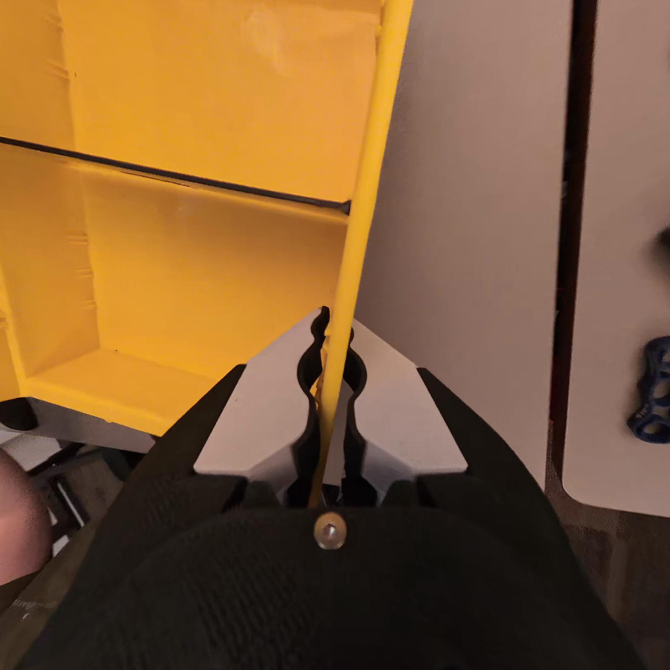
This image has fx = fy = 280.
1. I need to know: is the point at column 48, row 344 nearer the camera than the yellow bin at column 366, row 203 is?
no
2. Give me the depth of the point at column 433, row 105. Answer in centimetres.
Looks like 17.9 centimetres.
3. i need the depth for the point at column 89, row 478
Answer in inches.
It's roughly 81.6 inches from the lens.
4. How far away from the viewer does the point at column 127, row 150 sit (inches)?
The depth is 6.7 inches.
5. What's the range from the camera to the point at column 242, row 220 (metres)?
I'd say 0.170 metres.
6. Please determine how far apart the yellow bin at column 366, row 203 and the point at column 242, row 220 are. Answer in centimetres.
About 11.4 centimetres.
